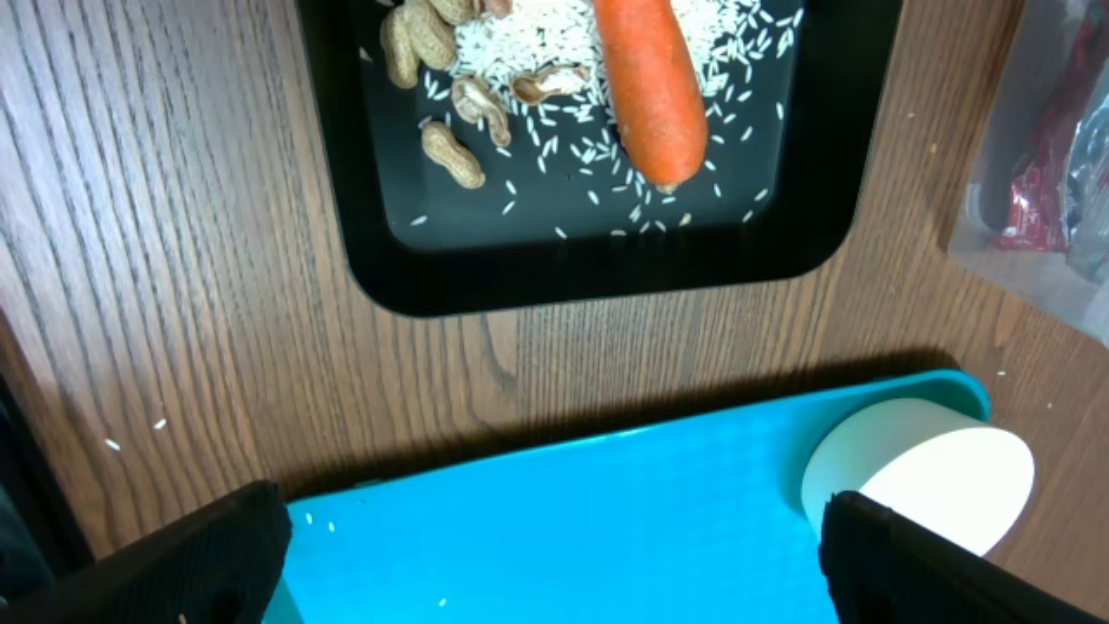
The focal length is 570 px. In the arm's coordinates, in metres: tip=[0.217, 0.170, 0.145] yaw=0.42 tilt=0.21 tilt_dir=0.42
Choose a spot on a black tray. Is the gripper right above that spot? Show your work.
Black tray: pixel (482, 260)
Where the gripper would land: (476, 236)
Gap right in the picture ≈ 0.002 m
Gap up in the picture ≈ -0.010 m
Picture right, in the arm's axes = (cos(yaw), sin(yaw)) = (cos(0.42), sin(0.42)) = (0.913, 0.408)
Picture up, in the arm's axes = (-sin(yaw), cos(yaw)) = (-0.408, 0.913)
Move = gap right × picture right + gap up × picture up = 0.002 × (0.913, 0.408) + (-0.010) × (-0.408, 0.913) = (0.006, -0.008) m
New position = tip + move = (0.217, 0.170) + (0.006, -0.008) = (0.223, 0.162) m
Distance to move = √(0.006² + (-0.008)²) = 0.010 m
Lined up (within 0.02 m)? 0.010 < 0.02, so yes
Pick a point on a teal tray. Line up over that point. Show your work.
Teal tray: pixel (636, 526)
Where the gripper would land: (476, 236)
Gap right in the picture ≈ 0.082 m
Gap up in the picture ≈ -0.179 m
Picture right, in the arm's axes = (cos(yaw), sin(yaw)) = (cos(0.42), sin(0.42)) = (0.913, 0.408)
Picture up, in the arm's axes = (-sin(yaw), cos(yaw)) = (-0.408, 0.913)
Move = gap right × picture right + gap up × picture up = 0.082 × (0.913, 0.408) + (-0.179) × (-0.408, 0.913) = (0.148, -0.130) m
New position = tip + move = (0.217, 0.170) + (0.148, -0.130) = (0.365, 0.040) m
Distance to move = √(0.148² + (-0.130)²) = 0.197 m
Already lined up (within 0.02 m)? 0.197 ≥ 0.02, so no
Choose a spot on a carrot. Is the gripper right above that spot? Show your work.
Carrot: pixel (652, 77)
Where the gripper would land: (476, 236)
Gap right in the picture ≈ 0.059 m
Gap up in the picture ≈ 0.061 m
Picture right, in the arm's axes = (cos(yaw), sin(yaw)) = (cos(0.42), sin(0.42)) = (0.913, 0.408)
Picture up, in the arm's axes = (-sin(yaw), cos(yaw)) = (-0.408, 0.913)
Move = gap right × picture right + gap up × picture up = 0.059 × (0.913, 0.408) + 0.061 × (-0.408, 0.913) = (0.029, 0.080) m
New position = tip + move = (0.217, 0.170) + (0.029, 0.080) = (0.246, 0.250) m
Distance to move = √(0.029² + 0.080²) = 0.085 m
Lined up (within 0.02 m)? 0.085 ≥ 0.02, so no
